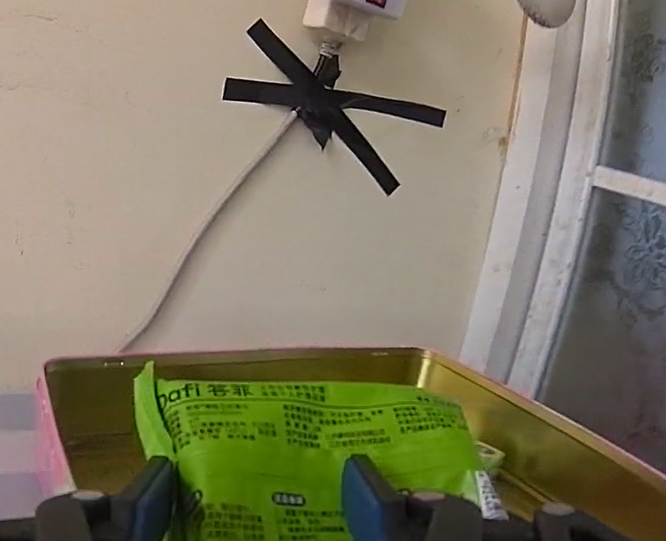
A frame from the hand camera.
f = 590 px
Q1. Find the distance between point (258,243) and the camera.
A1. 50.0 cm

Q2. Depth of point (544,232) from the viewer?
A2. 63.6 cm

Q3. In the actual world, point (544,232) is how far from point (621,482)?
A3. 36.2 cm

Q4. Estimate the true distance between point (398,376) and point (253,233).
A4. 16.8 cm

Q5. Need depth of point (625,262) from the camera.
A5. 56.7 cm

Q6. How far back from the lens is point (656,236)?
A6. 53.7 cm

